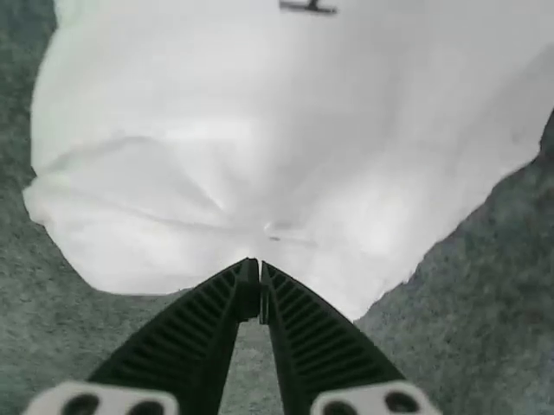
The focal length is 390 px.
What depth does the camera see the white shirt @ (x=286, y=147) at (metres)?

0.163 metres

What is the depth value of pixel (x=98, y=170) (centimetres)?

14.9 centimetres

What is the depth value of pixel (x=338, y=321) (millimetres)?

100 millimetres

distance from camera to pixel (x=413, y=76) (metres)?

0.156 metres

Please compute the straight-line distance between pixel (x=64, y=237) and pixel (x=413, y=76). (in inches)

5.9 inches

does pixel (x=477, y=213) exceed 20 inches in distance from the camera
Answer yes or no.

no

